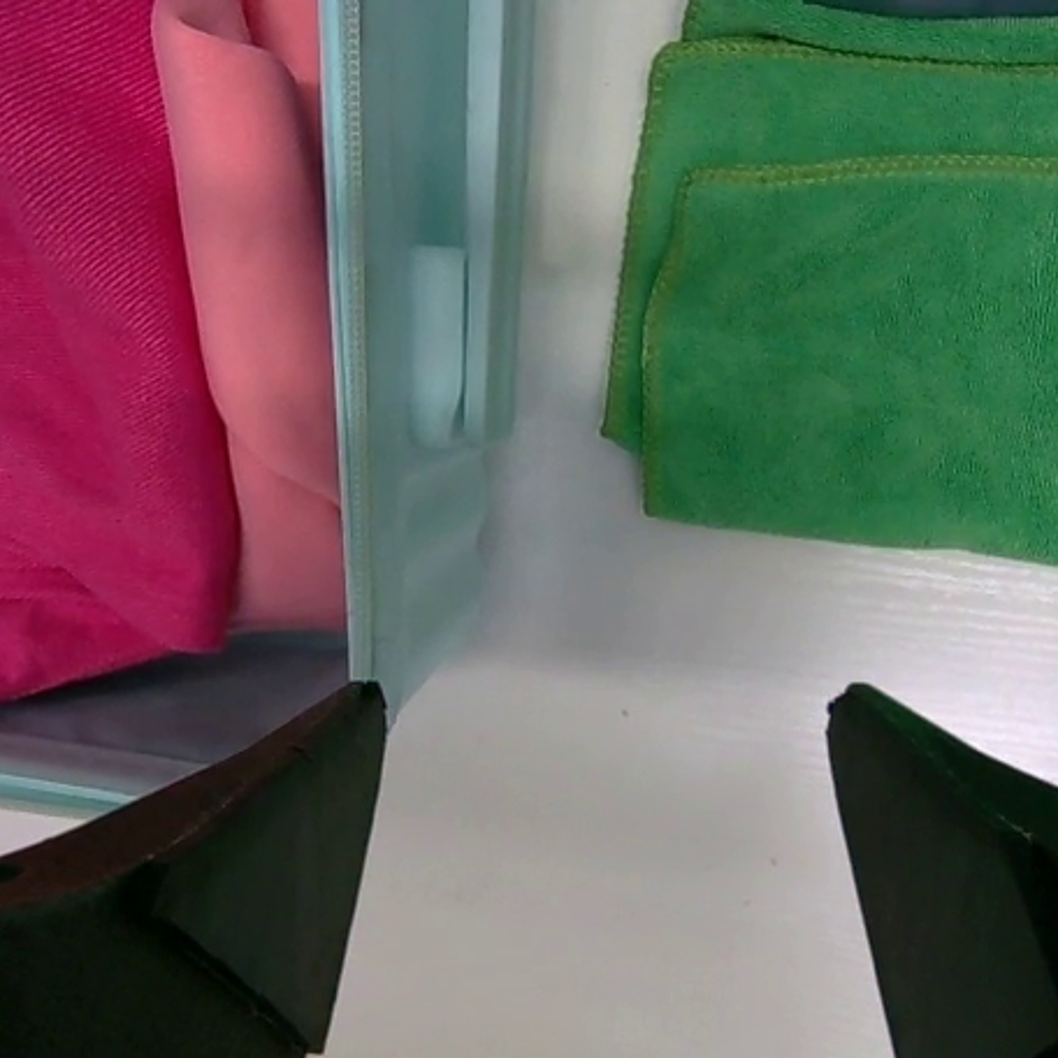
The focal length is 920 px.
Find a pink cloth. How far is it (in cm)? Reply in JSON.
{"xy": [52, 527], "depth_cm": 22.5}
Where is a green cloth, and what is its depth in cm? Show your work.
Pixel: (1056, 360)
Endpoints: (993, 553), (1005, 159)
Size in pixels = √((1005 - 993)² + (553 - 159)²) = 394 px
True size ≈ 11.2 cm
Depth = focal length × true size / size in pixels = 920 × 11.2 / 394 = 26.2 cm
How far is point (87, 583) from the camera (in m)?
0.23
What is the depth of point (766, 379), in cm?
27.4
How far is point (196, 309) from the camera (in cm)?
20.5
